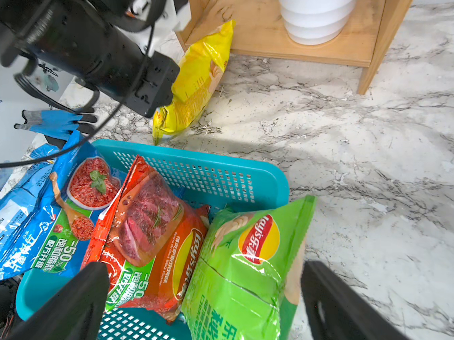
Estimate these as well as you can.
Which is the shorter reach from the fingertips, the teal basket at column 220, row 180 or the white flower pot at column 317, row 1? the teal basket
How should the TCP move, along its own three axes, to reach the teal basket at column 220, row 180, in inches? 1.2 inches to the right, 4.2 inches down and 8.8 inches forward
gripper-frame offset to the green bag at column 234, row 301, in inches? 1.1 inches to the right, 3.6 inches down and 1.8 inches forward
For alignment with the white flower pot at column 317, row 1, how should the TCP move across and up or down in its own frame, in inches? 6.2 inches to the right and 4.6 inches up
